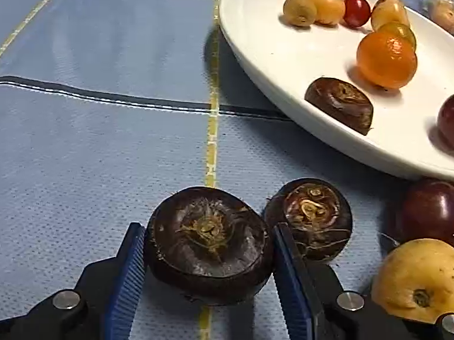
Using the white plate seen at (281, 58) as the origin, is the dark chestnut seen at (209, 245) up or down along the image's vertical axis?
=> down
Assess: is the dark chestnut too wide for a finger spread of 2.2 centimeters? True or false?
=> true
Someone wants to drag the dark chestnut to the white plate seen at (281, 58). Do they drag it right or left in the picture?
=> right
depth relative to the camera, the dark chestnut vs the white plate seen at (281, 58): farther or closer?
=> closer
